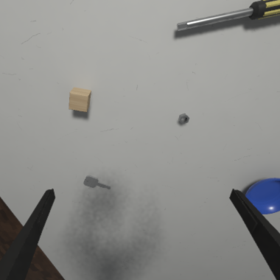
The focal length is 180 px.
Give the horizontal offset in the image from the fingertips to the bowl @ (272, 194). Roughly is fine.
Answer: Right: 10 inches
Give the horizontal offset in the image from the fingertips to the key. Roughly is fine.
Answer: Left: 2 inches
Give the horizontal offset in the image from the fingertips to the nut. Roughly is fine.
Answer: Right: 3 inches
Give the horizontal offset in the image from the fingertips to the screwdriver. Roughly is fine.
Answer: Right: 6 inches
